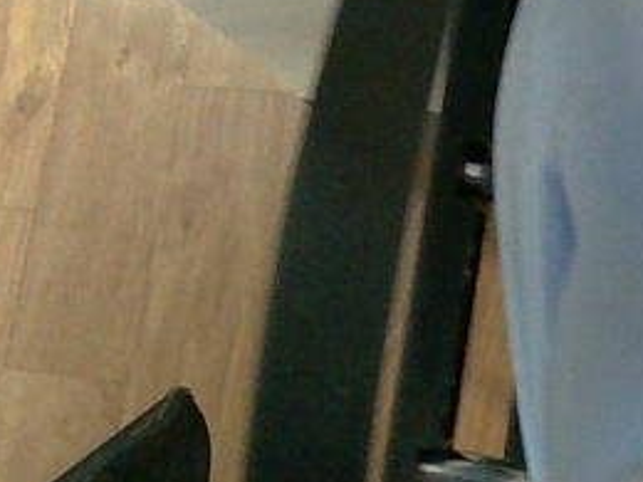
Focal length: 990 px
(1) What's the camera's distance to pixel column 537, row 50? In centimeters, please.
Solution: 13.5 centimeters.
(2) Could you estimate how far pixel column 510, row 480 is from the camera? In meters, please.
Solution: 0.131 meters.
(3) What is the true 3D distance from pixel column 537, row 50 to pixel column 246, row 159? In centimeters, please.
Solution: 60.1 centimeters.
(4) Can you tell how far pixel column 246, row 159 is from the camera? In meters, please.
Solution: 0.730 meters.
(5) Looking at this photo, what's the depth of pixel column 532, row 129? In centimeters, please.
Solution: 13.2 centimeters.
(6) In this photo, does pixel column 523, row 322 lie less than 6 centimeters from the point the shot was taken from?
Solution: No.
